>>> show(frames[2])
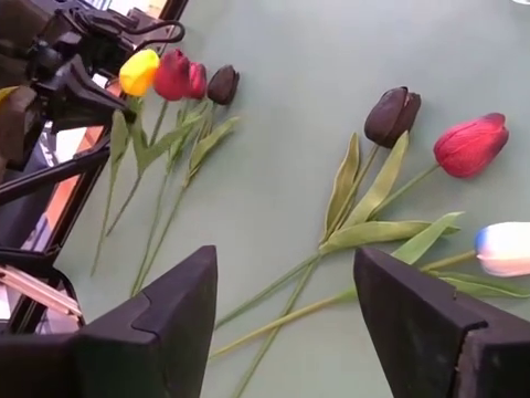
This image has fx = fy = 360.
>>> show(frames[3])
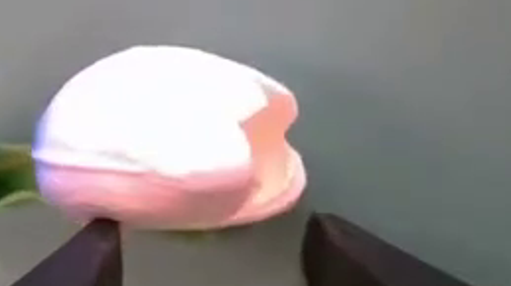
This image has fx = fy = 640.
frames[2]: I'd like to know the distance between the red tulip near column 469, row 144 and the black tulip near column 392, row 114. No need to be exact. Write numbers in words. Six centimetres
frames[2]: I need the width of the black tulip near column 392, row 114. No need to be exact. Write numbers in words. Three centimetres
